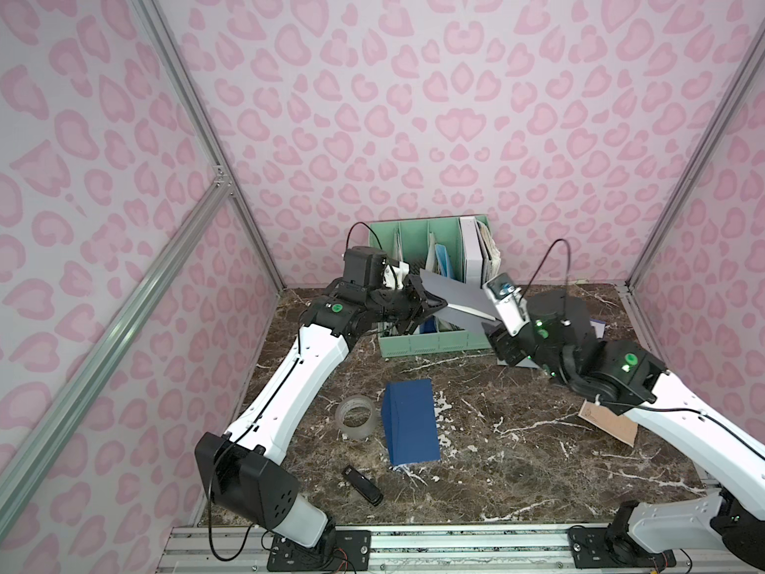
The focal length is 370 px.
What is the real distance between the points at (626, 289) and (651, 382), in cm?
92.3
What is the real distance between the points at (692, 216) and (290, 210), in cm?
111.2
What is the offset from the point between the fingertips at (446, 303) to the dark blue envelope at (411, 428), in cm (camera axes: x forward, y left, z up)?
18.2, 8.2, -30.5
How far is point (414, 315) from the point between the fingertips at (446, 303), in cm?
9.1
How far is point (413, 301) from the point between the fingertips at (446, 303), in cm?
10.3
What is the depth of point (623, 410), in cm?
45.2
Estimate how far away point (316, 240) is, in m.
1.135
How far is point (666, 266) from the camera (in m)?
1.107
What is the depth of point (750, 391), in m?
0.825
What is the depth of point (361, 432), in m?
0.917
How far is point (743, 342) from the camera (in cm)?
85.7
